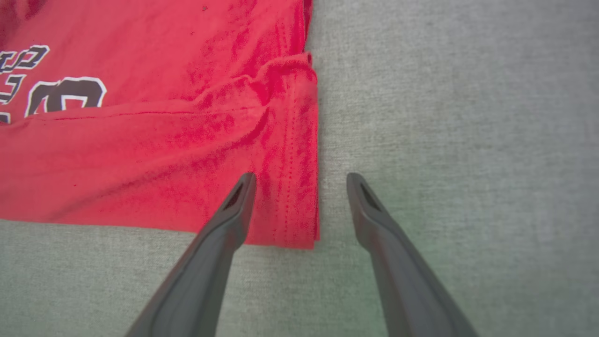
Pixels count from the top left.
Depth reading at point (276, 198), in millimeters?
118 mm.
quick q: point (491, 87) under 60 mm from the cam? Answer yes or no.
No.
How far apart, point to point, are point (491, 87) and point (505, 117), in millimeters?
16 mm.
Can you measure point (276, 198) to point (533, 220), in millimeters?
120 mm.
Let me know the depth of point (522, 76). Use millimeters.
107 mm.
